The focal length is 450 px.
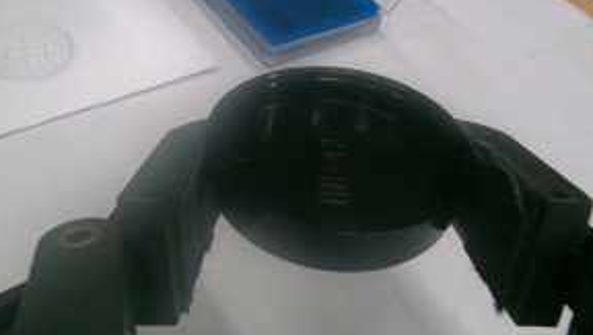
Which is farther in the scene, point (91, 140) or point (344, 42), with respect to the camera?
point (344, 42)

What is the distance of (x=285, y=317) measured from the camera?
0.158m

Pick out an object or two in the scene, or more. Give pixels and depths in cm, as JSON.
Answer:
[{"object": "black round cap", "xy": [334, 167], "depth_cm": 9.2}, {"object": "faint circular imprint", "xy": [25, 50], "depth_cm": 20.0}]

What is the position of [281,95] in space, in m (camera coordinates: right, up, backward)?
(-0.003, 0.015, -0.095)

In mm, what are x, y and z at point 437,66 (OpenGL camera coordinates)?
(87, 62, -272)

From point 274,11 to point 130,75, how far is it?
85 mm

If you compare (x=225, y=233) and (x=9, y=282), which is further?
(x=225, y=233)

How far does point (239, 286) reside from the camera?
16.0 cm

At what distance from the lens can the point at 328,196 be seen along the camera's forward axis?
0.088 m

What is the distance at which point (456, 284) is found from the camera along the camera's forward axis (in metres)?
0.182

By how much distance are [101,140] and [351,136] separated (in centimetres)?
12.6

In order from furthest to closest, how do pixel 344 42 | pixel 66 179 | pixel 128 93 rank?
pixel 344 42
pixel 128 93
pixel 66 179

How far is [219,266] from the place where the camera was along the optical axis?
0.534ft

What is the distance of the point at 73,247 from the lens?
0.214 ft

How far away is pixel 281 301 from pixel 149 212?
0.102m

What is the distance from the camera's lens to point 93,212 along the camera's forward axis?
16.3cm

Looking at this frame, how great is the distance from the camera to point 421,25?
0.295 metres

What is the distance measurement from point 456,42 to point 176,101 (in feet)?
0.635
